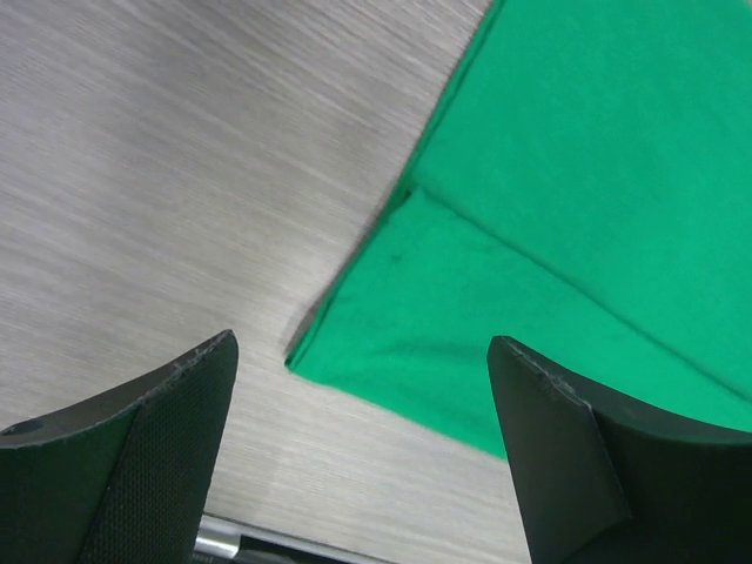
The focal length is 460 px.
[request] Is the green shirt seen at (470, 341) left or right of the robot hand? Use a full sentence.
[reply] Aligning the TCP with the green shirt seen at (470, 341) requires a shift to the right.
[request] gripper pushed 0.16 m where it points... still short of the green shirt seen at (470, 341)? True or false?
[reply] false
